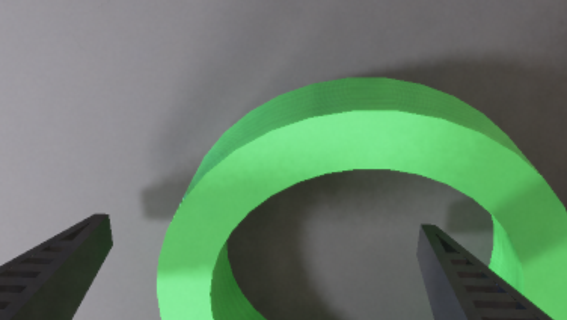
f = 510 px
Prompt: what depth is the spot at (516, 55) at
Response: 12.0 cm

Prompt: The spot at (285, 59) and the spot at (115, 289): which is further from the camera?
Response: The spot at (115, 289)

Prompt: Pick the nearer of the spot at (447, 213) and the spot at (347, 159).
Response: The spot at (347, 159)

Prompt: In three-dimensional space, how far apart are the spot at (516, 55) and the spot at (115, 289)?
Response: 13.0 cm

